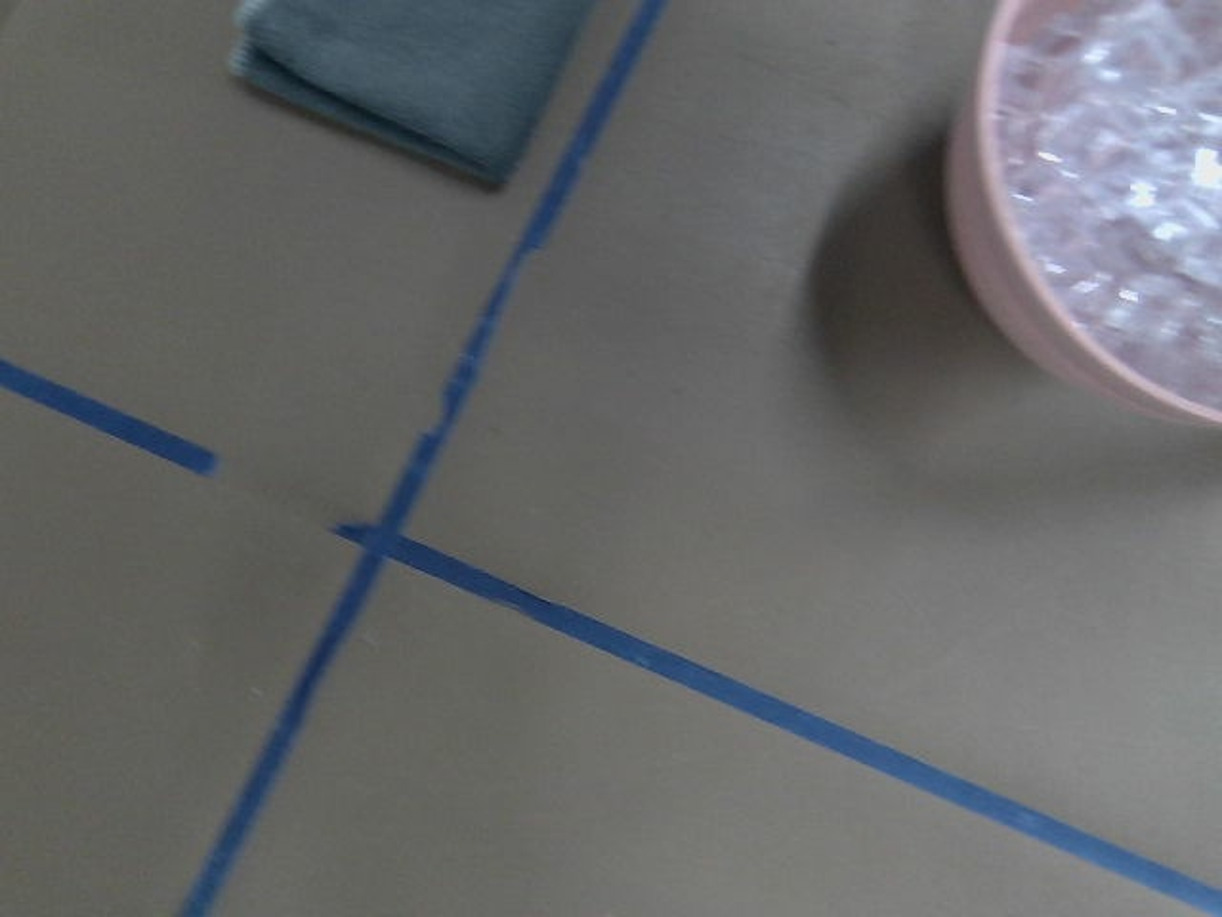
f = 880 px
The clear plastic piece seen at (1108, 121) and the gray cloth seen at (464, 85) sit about 9.5 inches from each other.
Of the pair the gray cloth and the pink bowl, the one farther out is the gray cloth.
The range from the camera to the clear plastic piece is 12.6 inches.
